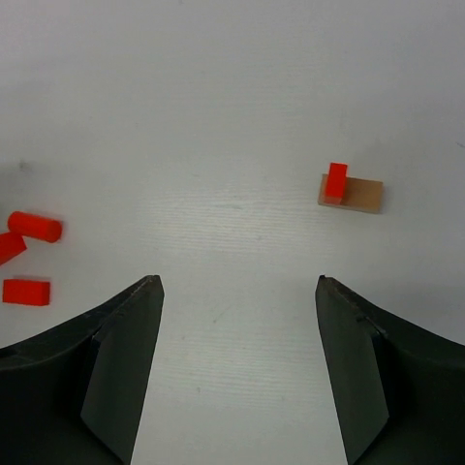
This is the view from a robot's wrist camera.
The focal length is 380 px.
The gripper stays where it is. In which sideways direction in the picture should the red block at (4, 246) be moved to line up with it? right
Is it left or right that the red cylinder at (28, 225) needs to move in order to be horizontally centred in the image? right
